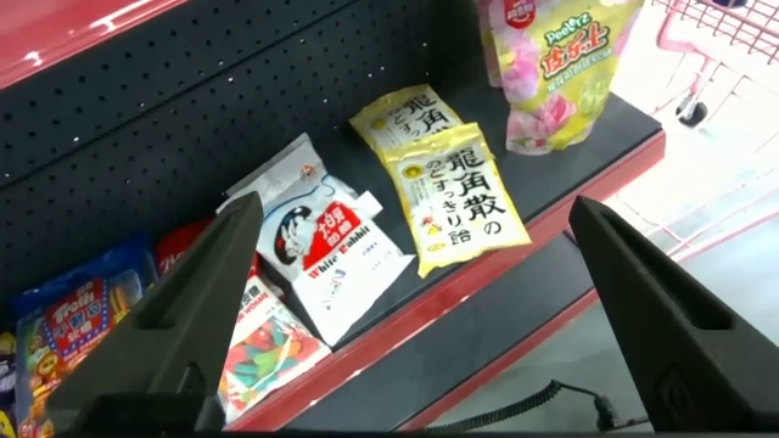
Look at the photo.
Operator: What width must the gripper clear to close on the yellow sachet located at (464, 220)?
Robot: Looks like 12 centimetres.
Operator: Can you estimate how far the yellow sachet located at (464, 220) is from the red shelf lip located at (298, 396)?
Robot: roughly 27 centimetres
